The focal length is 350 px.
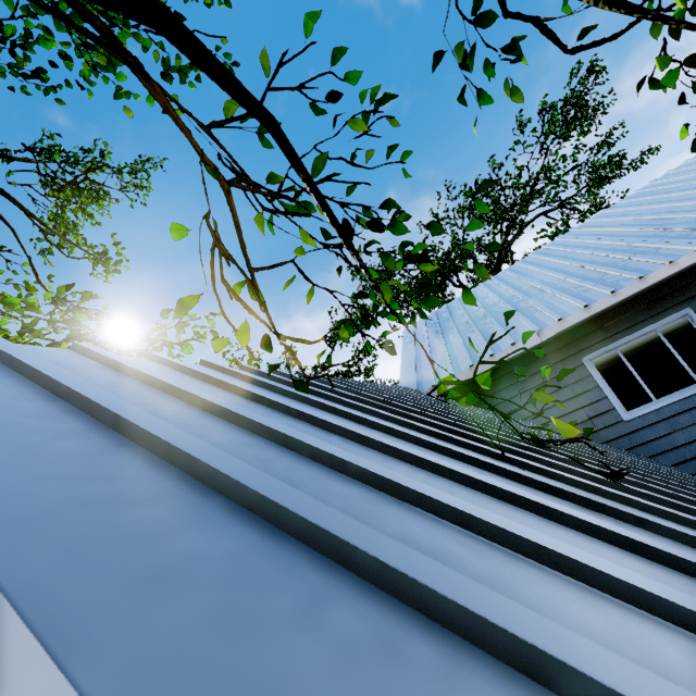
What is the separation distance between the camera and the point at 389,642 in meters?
0.53

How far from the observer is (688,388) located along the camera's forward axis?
643 cm

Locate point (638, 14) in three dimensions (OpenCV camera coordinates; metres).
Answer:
(1.70, -1.95, 2.04)

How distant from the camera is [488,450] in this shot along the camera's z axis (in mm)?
2307

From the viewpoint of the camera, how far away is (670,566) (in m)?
1.17

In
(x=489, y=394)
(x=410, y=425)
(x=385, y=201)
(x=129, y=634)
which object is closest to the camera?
(x=129, y=634)

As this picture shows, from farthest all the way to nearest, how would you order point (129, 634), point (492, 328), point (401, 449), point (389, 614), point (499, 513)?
point (492, 328), point (401, 449), point (499, 513), point (389, 614), point (129, 634)

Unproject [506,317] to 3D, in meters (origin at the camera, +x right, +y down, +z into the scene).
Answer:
(1.20, -0.24, 2.64)

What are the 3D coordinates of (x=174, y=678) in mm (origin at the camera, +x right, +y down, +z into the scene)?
(-197, 376, 396)

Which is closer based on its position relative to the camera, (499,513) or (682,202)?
(499,513)

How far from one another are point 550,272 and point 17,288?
12969mm

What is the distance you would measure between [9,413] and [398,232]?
213 cm

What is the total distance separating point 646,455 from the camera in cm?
654

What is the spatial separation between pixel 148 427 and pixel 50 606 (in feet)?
2.00

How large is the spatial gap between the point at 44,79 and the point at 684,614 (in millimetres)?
9000

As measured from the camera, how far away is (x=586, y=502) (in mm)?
1668

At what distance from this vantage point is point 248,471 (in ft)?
2.94

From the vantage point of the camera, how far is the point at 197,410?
1.52 meters

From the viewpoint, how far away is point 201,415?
1452mm

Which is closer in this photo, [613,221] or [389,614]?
[389,614]

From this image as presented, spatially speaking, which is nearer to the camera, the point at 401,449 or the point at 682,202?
the point at 401,449

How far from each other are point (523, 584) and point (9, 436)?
127 cm

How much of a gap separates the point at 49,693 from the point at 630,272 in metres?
8.86
